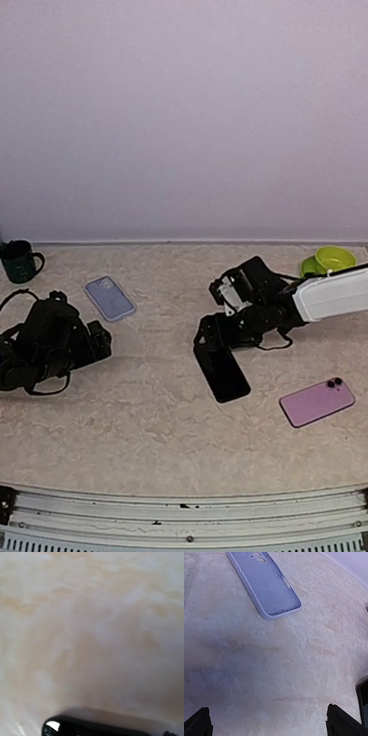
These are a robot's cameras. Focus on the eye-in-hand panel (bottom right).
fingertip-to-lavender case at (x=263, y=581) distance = 0.192 metres
